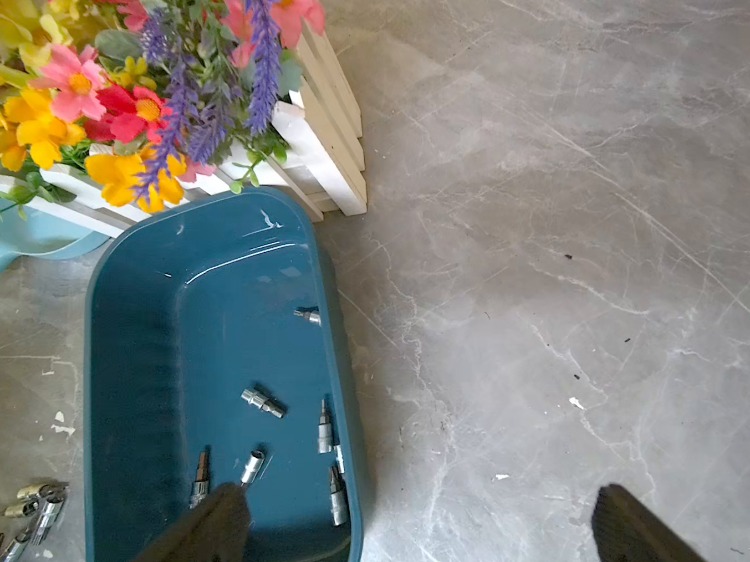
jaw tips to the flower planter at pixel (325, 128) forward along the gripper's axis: 0.184 meters.
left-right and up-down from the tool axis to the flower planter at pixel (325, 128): Left: 0.057 meters, up: 0.068 meters.
